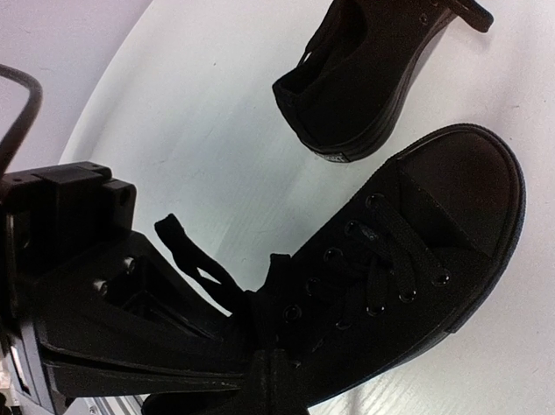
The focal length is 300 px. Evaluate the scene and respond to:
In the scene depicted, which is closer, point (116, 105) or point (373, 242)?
point (373, 242)

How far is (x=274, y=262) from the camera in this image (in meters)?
0.158

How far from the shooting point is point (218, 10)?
0.324 meters

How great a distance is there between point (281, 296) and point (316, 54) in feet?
0.433

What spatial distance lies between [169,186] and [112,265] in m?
0.194

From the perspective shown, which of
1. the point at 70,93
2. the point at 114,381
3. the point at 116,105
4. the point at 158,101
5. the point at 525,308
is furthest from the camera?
the point at 70,93

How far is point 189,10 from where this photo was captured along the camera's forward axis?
14.37 inches

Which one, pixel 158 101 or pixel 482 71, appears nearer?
pixel 482 71

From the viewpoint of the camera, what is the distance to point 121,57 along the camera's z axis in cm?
45.3

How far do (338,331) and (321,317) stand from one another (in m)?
0.010

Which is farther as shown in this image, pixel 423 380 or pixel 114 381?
pixel 423 380

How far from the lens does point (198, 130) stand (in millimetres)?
278

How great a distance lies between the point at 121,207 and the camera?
113mm

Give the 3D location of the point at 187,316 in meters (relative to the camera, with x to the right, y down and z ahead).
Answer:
(-0.037, 0.044, 0.114)

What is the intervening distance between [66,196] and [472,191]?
0.520 ft

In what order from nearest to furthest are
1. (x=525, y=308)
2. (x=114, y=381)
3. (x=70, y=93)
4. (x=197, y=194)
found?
(x=114, y=381) → (x=525, y=308) → (x=197, y=194) → (x=70, y=93)

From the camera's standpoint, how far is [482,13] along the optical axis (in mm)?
119

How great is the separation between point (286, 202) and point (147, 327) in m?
0.141

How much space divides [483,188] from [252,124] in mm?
184

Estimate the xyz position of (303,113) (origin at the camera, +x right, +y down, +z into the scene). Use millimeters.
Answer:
(13, -46, 144)

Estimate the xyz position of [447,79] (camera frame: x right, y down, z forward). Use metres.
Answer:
(0.115, -0.086, 0.170)

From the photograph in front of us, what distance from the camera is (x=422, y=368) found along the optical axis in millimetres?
142

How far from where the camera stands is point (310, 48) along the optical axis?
16.0 cm
